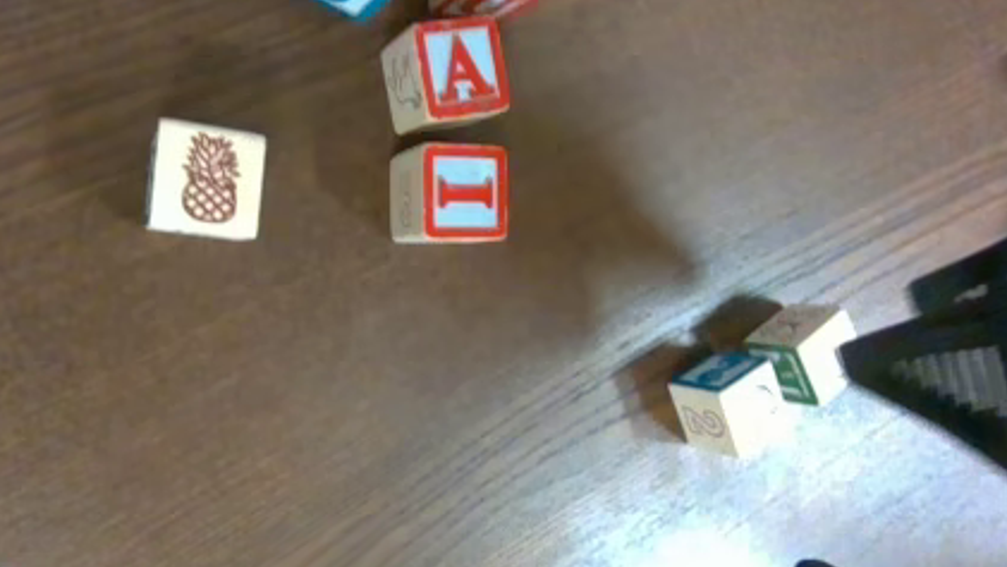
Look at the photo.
grip width for the blue-faced cube seen at (725, 393):
40 mm
depth reading for the blue-faced cube seen at (725, 393):
294 mm
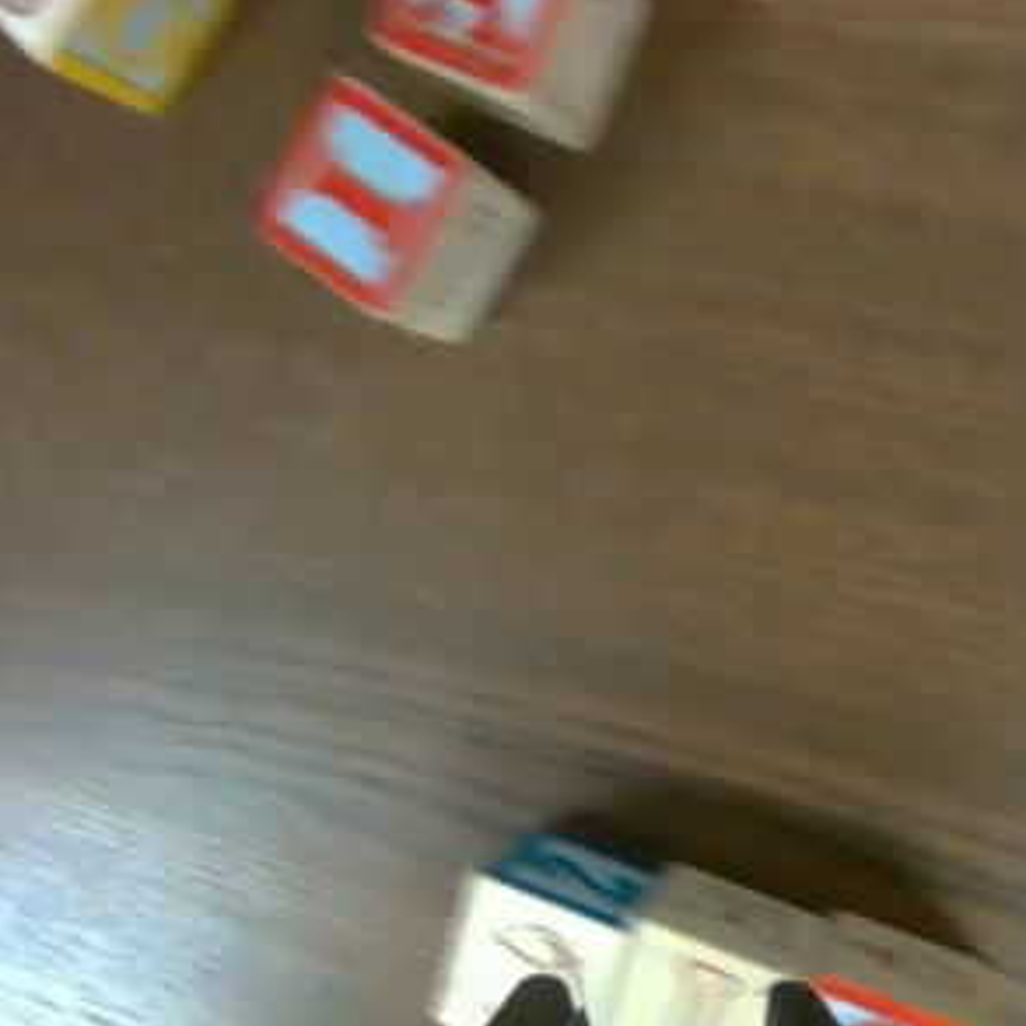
grip width for the cube seen at (383, 208):
43 mm
depth reading for the cube seen at (383, 208):
192 mm
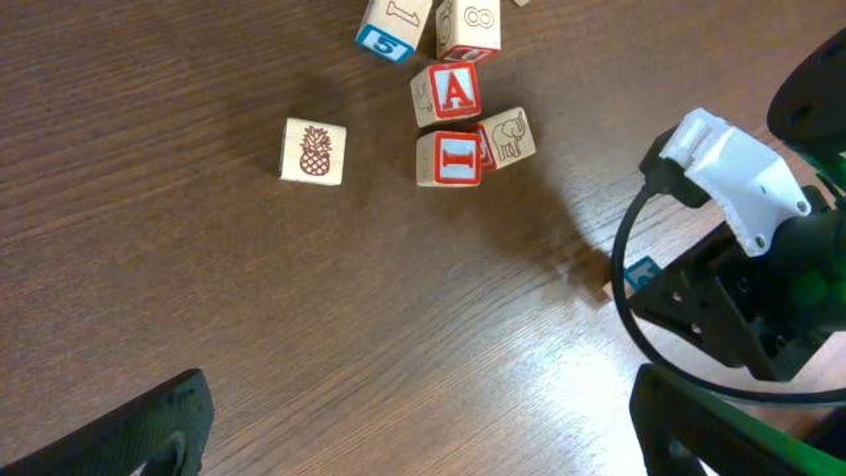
depth reading for the cube seen at (312, 139):
221 mm
